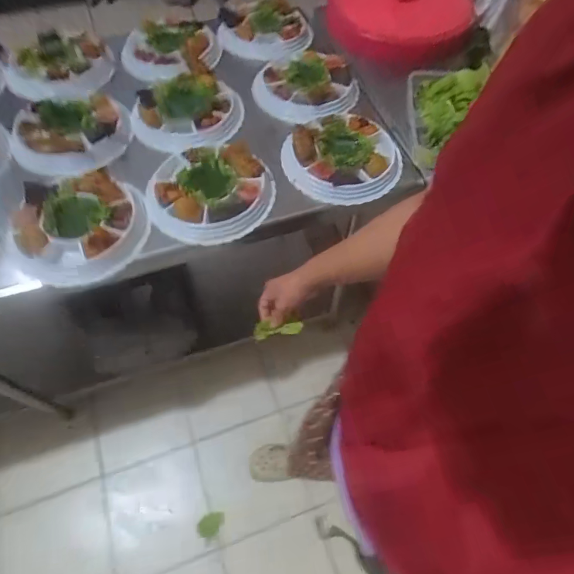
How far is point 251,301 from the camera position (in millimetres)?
1168

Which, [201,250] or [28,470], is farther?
[28,470]

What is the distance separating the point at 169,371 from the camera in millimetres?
1217

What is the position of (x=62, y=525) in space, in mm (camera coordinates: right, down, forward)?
(-663, 704, 1158)

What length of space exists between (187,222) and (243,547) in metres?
0.99

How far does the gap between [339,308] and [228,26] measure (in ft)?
2.90

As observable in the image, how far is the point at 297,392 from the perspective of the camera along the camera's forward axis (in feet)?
4.50

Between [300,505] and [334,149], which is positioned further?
[300,505]

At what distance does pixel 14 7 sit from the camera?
1.99 metres

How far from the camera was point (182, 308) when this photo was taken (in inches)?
42.89

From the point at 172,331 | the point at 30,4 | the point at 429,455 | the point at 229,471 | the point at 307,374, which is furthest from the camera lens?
the point at 30,4

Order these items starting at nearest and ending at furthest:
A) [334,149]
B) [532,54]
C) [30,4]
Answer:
[532,54]
[334,149]
[30,4]

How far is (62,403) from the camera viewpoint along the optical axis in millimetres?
1153

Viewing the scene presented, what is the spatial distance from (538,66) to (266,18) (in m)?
1.04

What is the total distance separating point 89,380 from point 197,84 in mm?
832

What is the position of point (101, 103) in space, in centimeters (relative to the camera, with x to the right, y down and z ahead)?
(-37.8, -37.3, 80.0)

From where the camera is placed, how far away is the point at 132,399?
1221 millimetres

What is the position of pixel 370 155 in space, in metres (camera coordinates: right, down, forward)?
(0.158, -0.249, 0.743)

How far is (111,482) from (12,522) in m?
0.28

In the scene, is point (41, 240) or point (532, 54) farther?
point (41, 240)

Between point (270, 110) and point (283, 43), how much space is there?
0.899 feet

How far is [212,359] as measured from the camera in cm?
125.0

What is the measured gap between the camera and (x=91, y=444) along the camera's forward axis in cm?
124.2
